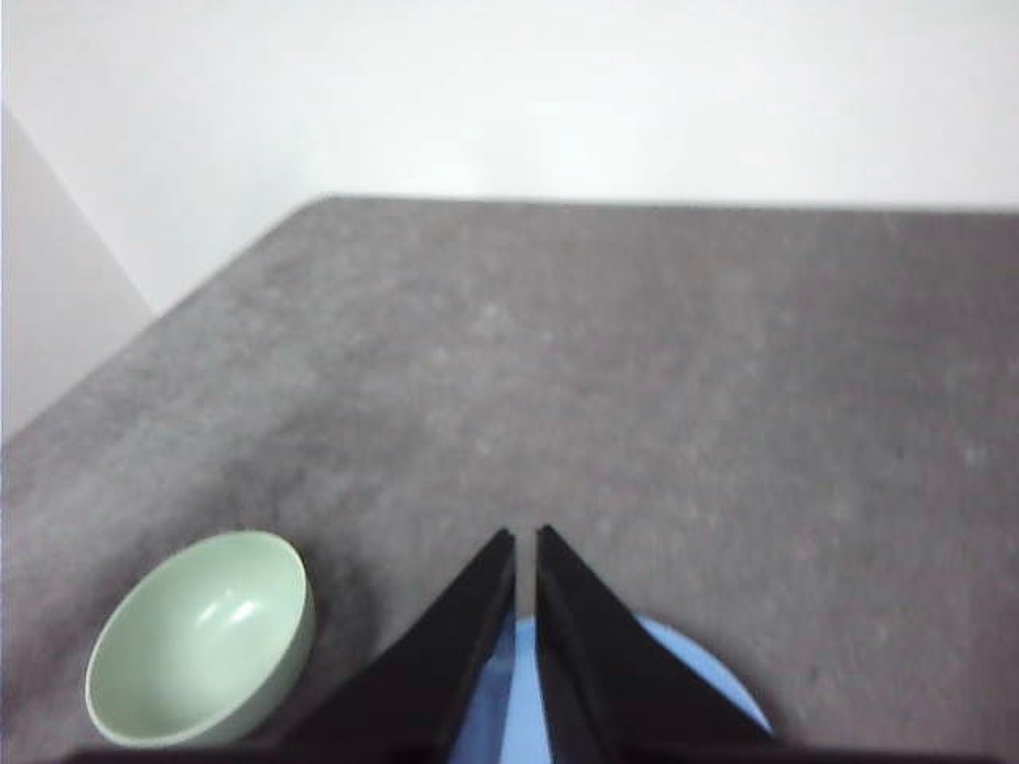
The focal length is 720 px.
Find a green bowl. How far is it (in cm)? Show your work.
Position in the image: (201, 662)
Edge pixels: (93, 648), (312, 631)
Apparent size = sqrt((312 - 93)**2 + (648 - 631)**2) = 220 px
Real size ~ 13.9 cm
Depth = focal length * real size / apparent size = 720 * 13.9 / 220 = 45.5 cm
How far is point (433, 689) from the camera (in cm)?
7.4
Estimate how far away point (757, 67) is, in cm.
67.6
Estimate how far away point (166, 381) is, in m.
0.799
